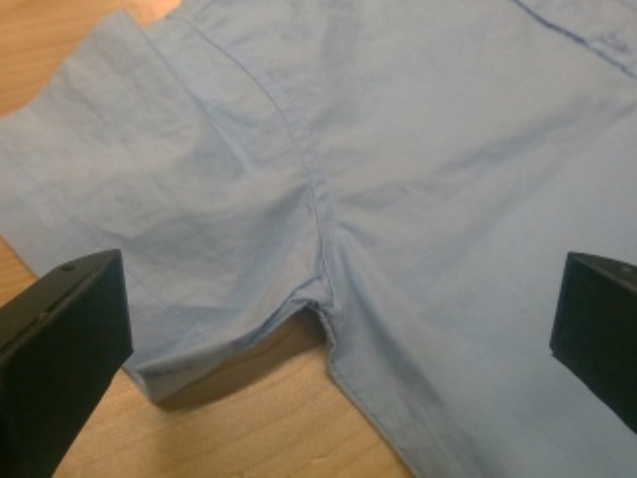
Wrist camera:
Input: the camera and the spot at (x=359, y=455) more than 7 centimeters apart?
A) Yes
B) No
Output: A) Yes
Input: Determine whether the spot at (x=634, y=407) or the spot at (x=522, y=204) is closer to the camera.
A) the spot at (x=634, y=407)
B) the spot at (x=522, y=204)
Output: A) the spot at (x=634, y=407)
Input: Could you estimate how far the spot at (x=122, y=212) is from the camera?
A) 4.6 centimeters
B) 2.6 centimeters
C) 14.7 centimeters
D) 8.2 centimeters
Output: C) 14.7 centimeters
